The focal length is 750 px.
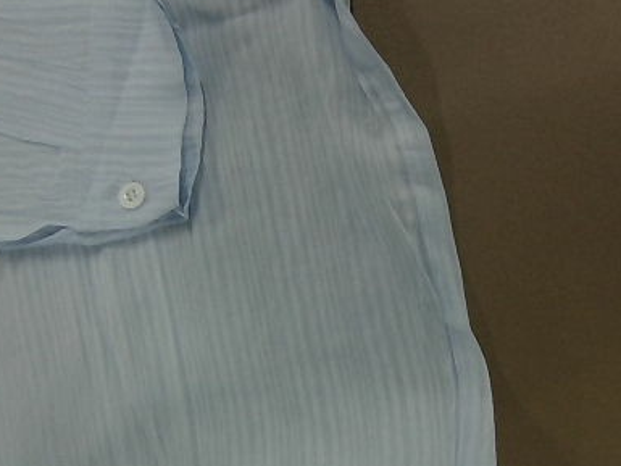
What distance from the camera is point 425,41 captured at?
0.998ft

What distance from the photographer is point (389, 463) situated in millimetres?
296

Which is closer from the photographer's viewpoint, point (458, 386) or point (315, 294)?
point (458, 386)

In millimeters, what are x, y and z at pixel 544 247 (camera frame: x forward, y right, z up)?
(284, 90, -6)

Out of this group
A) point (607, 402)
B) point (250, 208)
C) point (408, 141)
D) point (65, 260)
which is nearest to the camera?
point (607, 402)

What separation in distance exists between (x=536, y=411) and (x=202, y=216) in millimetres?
161

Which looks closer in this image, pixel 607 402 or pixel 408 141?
pixel 607 402

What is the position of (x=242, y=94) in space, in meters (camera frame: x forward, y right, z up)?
(0.325, -0.029, 0.059)

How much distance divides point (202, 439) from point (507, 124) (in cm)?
18.3

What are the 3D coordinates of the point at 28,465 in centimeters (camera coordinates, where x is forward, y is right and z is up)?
(34.8, -13.2, -10.9)

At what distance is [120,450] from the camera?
0.333 meters

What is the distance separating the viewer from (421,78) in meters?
0.303

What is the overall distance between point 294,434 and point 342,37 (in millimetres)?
165

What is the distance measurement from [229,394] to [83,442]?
77 mm

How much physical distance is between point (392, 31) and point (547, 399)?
0.159m

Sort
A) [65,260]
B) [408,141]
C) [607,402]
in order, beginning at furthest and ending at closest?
1. [65,260]
2. [408,141]
3. [607,402]

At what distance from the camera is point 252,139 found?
0.323 metres

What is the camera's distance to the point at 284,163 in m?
0.318

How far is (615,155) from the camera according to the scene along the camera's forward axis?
0.278 metres

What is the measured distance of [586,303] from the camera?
0.911 feet

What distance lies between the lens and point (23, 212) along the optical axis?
1.158ft

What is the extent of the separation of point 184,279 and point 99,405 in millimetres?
71

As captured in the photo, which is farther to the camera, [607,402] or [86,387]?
[86,387]
